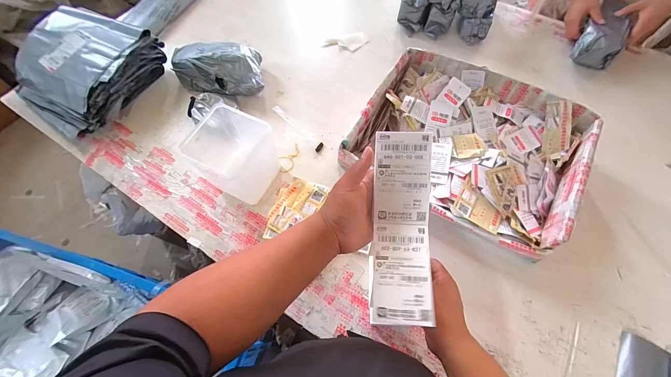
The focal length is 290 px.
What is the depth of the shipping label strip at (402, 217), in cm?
39.8
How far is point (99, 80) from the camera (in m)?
0.765
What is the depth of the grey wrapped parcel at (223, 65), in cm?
84.5
